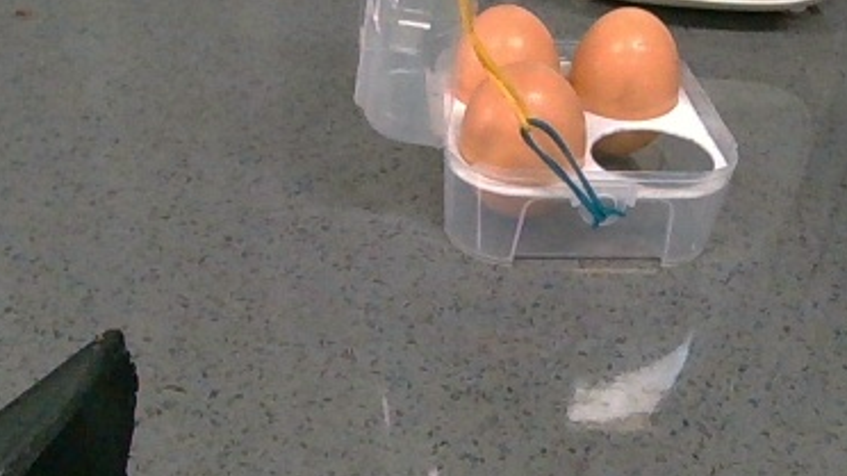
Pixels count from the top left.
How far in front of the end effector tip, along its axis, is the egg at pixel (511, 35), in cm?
That'd be 23.4 centimetres.
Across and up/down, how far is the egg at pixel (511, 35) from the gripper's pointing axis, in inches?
It's 0.9 inches right and 2.0 inches down.
